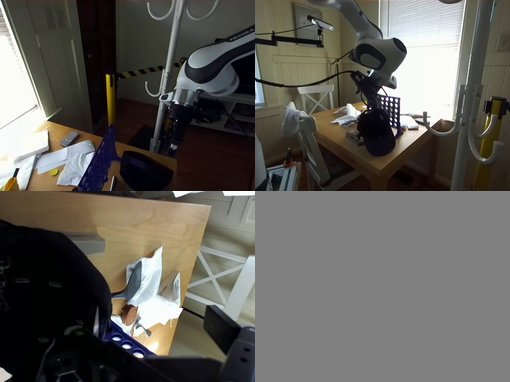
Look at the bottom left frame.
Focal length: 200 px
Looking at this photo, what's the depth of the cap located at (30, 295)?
311 mm

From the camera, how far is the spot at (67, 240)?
210 mm

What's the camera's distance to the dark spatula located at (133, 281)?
548 mm

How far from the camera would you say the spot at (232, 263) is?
1292 mm

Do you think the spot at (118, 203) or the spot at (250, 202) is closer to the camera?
the spot at (118, 203)

